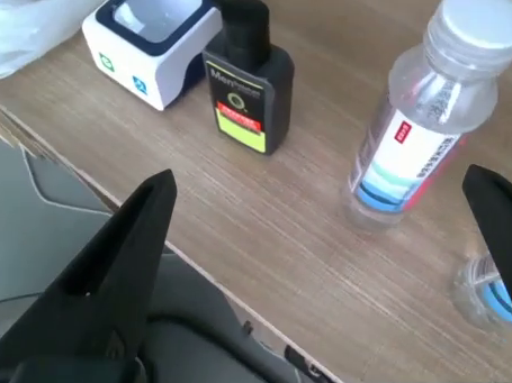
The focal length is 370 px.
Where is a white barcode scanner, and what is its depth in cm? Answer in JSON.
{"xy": [149, 33], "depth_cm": 33.2}
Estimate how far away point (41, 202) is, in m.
1.003
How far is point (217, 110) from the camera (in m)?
0.326
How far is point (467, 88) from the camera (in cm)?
17.9
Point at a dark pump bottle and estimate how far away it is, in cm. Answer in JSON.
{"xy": [249, 65], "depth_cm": 26.8}
